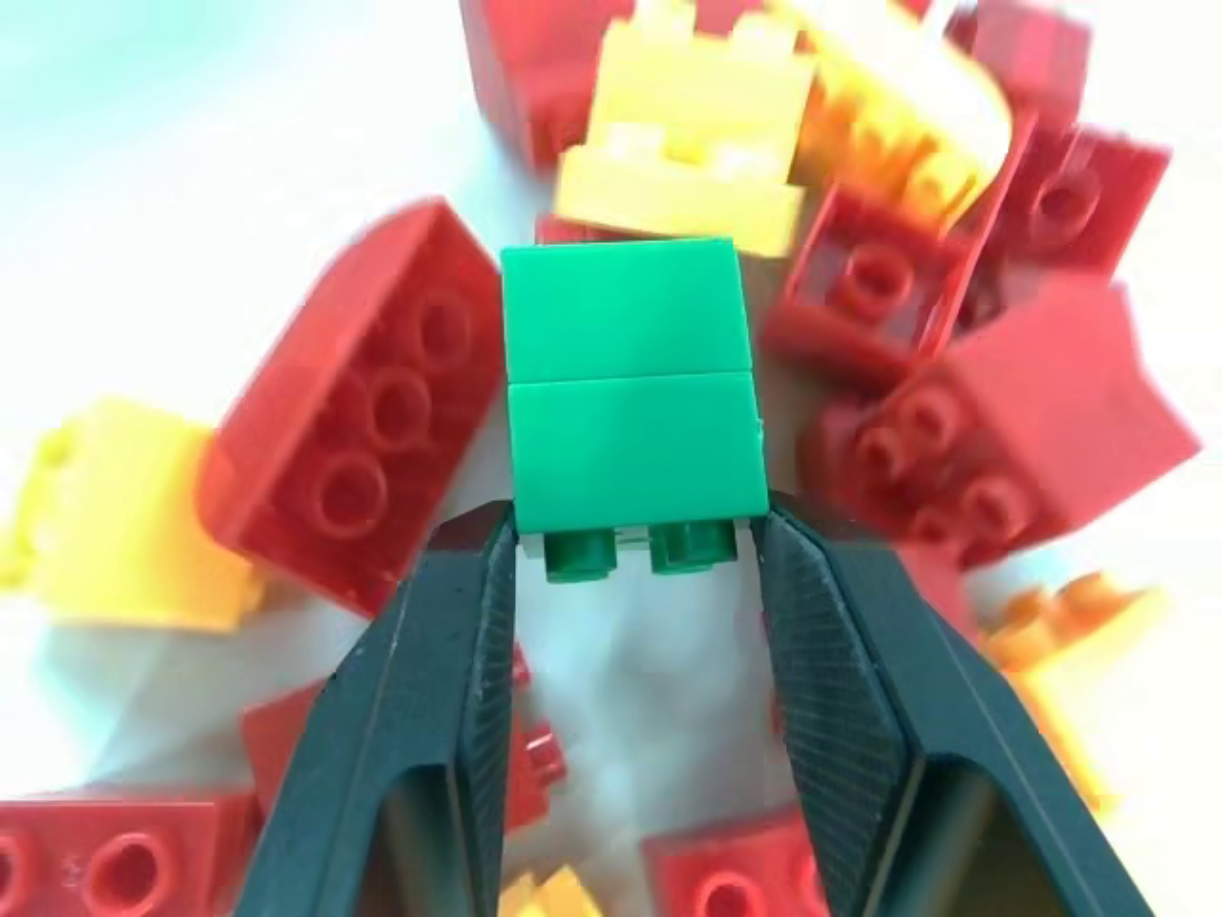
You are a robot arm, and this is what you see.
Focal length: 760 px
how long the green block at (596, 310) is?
0.030 m
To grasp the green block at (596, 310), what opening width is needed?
0.018 m
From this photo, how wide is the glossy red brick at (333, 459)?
0.032 m
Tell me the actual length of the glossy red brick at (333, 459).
0.057 m
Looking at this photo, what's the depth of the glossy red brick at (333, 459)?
0.103 m
